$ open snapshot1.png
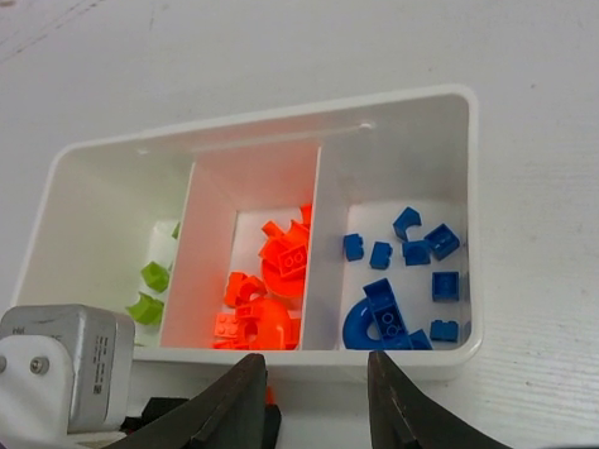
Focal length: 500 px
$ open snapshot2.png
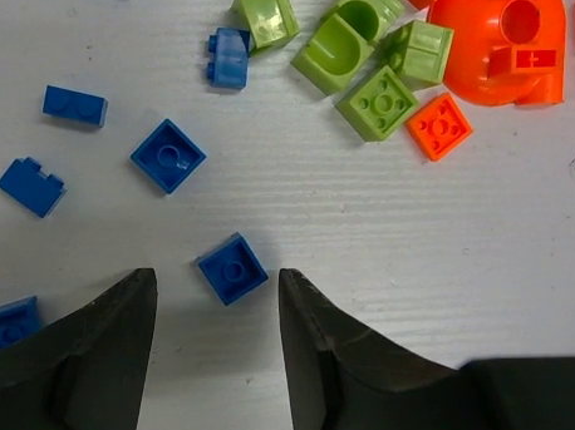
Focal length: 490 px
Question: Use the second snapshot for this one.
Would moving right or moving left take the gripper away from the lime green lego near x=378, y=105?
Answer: left

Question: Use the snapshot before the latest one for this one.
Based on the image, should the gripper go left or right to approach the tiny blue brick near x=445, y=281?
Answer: right

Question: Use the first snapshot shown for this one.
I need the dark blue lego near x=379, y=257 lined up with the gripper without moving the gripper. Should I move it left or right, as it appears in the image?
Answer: left

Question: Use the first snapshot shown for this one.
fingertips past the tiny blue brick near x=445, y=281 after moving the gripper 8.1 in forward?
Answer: yep

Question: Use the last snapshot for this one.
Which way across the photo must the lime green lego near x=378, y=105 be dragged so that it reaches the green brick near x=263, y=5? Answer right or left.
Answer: left

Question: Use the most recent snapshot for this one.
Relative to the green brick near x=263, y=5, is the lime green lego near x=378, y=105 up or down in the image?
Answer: down

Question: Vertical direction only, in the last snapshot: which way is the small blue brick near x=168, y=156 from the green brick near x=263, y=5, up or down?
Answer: down

